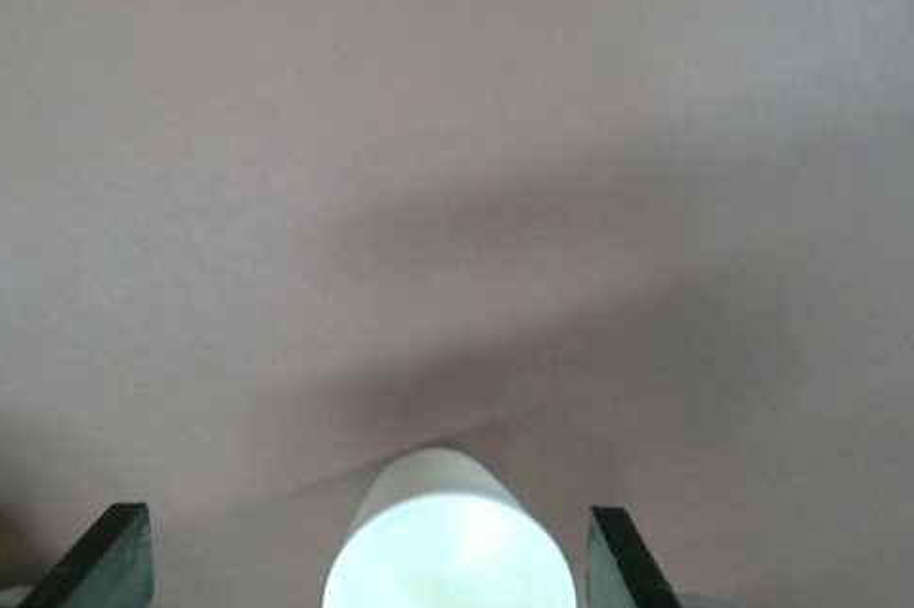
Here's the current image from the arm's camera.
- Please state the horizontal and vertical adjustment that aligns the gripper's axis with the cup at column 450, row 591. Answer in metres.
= right 0.022; down 0.049
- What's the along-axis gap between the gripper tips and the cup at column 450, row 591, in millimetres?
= 70
